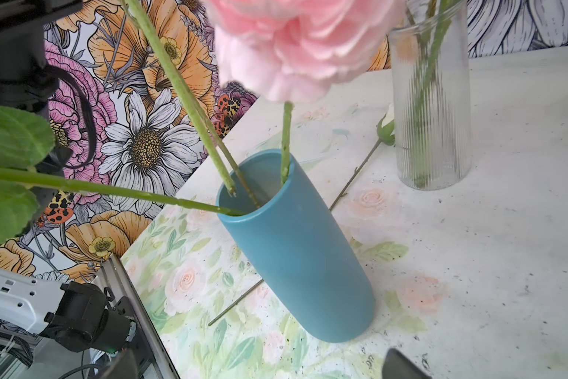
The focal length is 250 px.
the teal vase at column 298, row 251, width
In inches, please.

About 3.1 in across.

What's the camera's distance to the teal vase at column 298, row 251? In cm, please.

It's roughly 19.0 cm from the lens.

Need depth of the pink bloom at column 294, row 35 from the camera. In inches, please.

The pink bloom at column 294, row 35 sits about 2.7 in away.

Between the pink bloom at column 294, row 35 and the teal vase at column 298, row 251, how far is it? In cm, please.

I get 14.1 cm.

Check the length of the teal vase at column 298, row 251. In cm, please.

I make the teal vase at column 298, row 251 about 21.9 cm.

